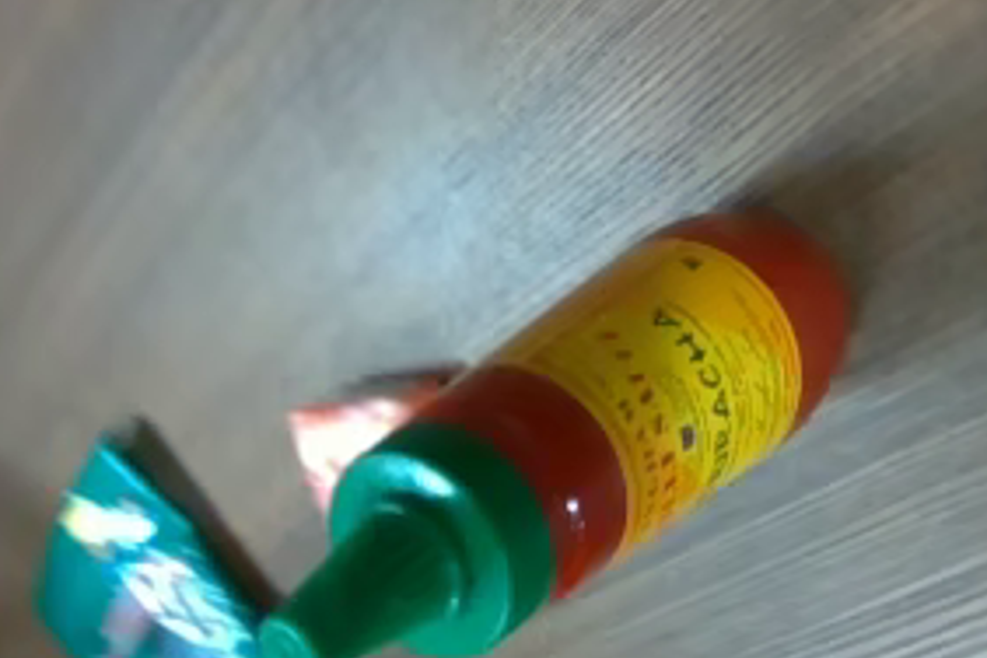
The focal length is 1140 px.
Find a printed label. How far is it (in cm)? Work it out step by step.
Pixel: (670, 348)
Opposite edges: (593, 284), (733, 476)
Size in the image = sqrt((733 - 593)**2 + (476 - 284)**2) = 238 px
Physical size ~ 5.1 cm
Depth = focal length * physical size / size in the image = 1140 * 5.1 / 238 = 24.4 cm
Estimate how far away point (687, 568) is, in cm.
35.8
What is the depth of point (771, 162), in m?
0.304
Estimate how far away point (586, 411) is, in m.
0.212
